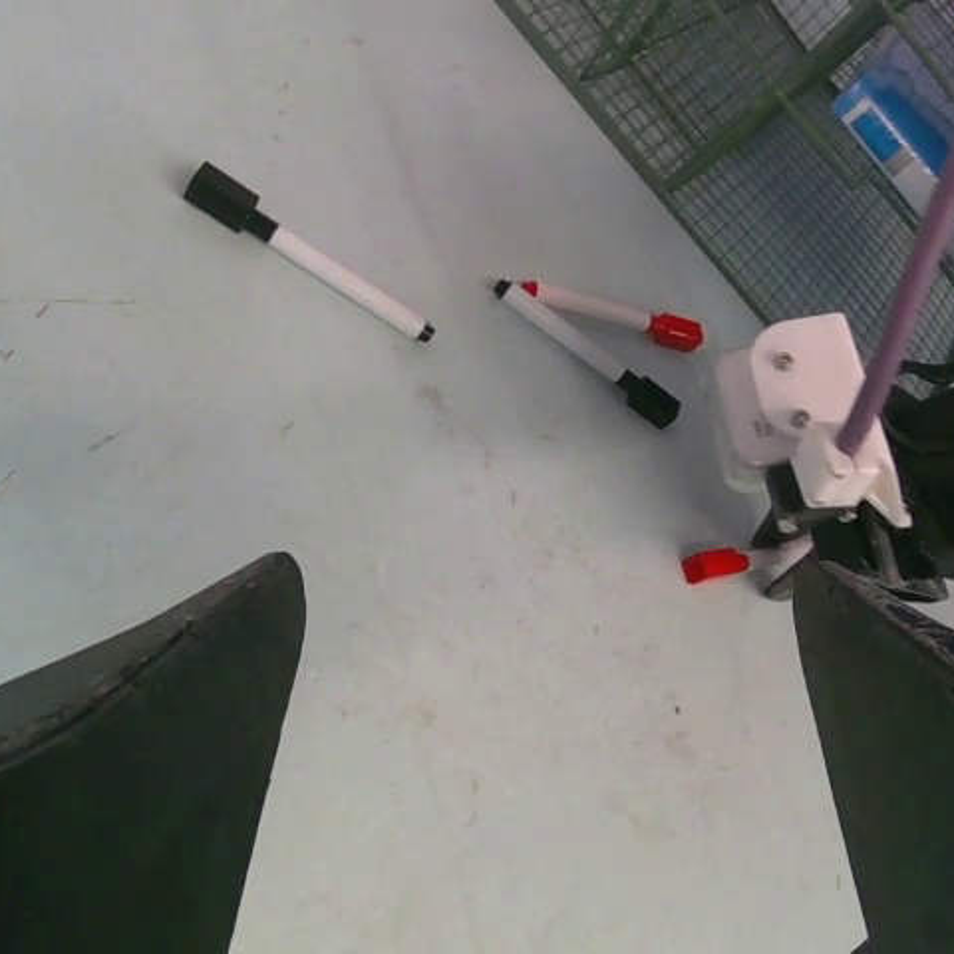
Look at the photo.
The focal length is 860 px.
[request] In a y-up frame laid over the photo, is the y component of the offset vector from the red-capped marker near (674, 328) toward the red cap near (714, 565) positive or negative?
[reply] negative
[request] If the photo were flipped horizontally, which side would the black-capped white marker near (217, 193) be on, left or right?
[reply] right
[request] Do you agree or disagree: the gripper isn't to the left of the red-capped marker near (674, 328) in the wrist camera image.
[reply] disagree
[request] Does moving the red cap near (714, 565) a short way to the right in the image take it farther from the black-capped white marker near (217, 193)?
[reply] yes
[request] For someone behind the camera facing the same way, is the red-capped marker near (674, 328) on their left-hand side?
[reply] no
